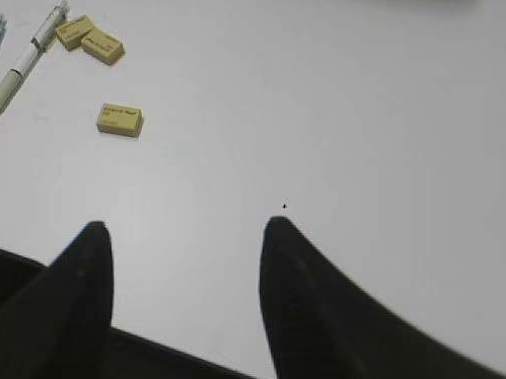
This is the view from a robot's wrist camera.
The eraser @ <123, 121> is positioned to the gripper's left.
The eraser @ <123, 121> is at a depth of 0.374 m.
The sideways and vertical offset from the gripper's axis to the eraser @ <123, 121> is 0.045 m to the left and 0.058 m down.
